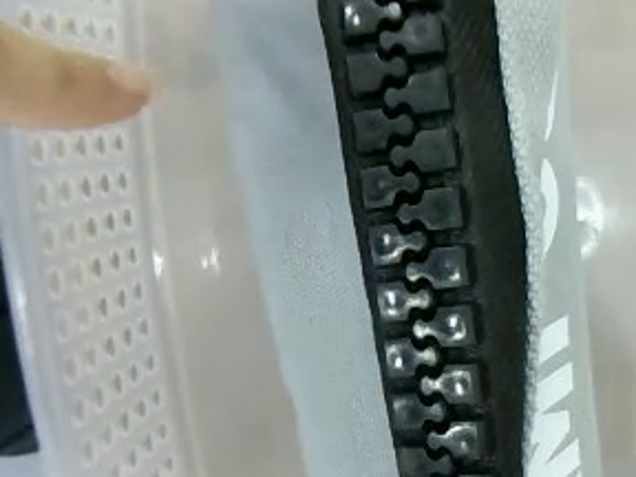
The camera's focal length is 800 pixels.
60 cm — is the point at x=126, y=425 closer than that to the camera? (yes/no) yes
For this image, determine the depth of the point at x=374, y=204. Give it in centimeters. approximately 10.1 cm
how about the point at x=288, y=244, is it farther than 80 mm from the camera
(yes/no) yes
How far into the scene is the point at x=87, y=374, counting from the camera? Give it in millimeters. approximately 222 mm
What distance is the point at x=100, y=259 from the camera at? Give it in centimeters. approximately 23.7 cm
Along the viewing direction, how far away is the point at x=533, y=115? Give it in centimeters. approximately 11.0 cm
